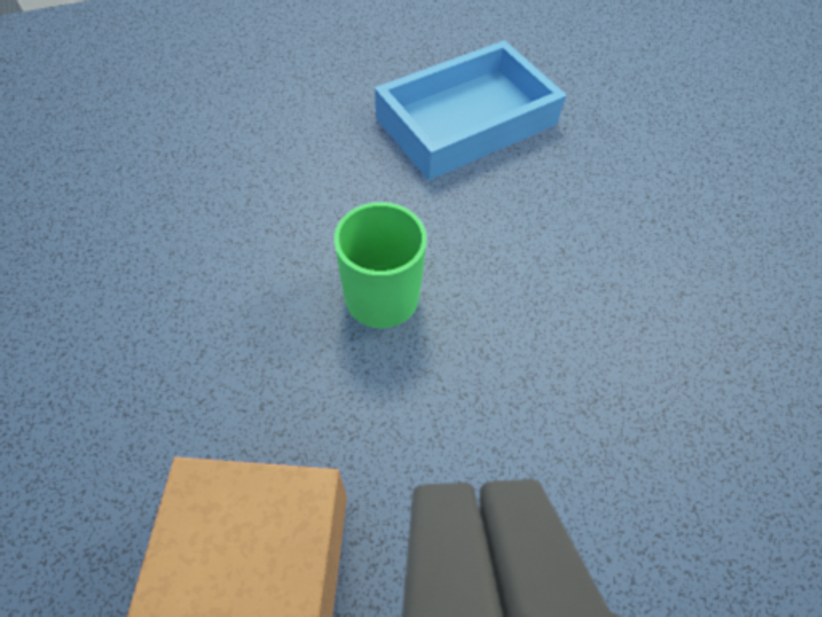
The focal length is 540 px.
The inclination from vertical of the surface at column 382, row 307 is 2°.
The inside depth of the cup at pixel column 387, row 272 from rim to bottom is 0.05 m.
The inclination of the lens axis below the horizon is 59°.
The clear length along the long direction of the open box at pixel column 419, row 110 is 0.11 m.
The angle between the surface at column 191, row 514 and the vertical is 90°.
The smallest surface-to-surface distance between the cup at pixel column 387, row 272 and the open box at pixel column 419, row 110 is 0.08 m.
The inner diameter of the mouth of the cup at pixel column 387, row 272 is 0.04 m.
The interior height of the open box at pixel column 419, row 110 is 0.02 m.
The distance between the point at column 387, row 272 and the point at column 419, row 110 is 0.20 m.
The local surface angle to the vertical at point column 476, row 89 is 89°.
